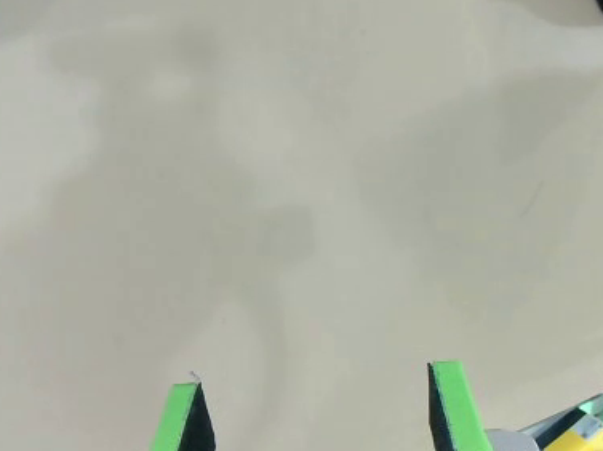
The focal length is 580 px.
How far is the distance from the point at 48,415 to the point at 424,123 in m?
0.273

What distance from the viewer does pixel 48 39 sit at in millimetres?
258

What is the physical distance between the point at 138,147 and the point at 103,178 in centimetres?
2.4

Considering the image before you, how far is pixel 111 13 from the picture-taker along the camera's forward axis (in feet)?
0.871

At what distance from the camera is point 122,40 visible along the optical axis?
270 millimetres

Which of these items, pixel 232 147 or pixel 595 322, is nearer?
pixel 232 147

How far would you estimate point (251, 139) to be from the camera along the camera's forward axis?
301 mm

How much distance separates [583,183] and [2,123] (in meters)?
0.367

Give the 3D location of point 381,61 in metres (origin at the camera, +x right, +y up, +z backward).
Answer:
(0.044, 0.092, -0.314)

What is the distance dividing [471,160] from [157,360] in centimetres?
21.9

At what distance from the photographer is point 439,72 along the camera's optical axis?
0.325m

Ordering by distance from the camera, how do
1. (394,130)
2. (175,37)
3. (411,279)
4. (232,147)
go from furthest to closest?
(411,279) > (394,130) > (232,147) > (175,37)

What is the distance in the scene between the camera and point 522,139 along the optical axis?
0.353 metres

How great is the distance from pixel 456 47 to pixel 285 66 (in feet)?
0.348

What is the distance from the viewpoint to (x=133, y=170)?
0.935 feet

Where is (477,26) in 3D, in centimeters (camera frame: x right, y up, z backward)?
(10.6, 12.1, -32.7)

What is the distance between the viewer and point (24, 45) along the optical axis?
25.5 centimetres

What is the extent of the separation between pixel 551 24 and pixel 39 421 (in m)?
0.399

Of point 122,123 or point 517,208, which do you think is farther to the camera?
point 517,208

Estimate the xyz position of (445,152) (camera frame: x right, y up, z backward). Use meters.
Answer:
(0.086, 0.044, -0.337)

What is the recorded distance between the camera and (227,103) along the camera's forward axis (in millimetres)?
293

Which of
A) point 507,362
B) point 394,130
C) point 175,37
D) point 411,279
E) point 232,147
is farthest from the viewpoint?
point 507,362
